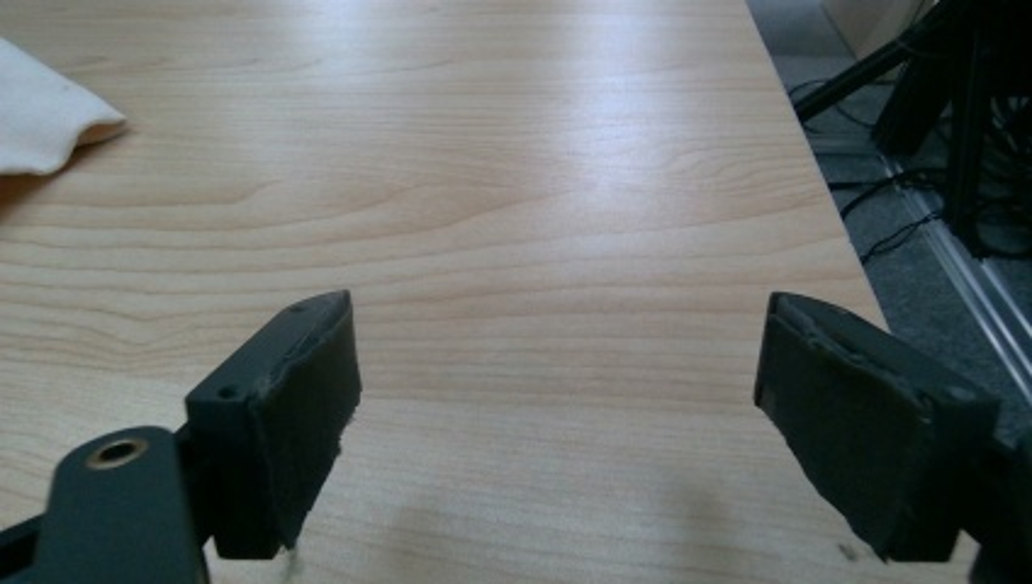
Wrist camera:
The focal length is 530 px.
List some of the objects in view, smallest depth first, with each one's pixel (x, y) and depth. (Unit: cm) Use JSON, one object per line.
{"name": "white cloth", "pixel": [45, 115], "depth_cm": 20.3}
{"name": "black metal stand", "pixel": [952, 57], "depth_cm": 105.0}
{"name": "black cable", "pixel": [1013, 203], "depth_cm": 110.8}
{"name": "black cable", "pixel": [901, 237], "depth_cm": 114.5}
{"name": "black cable", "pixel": [913, 176], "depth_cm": 123.5}

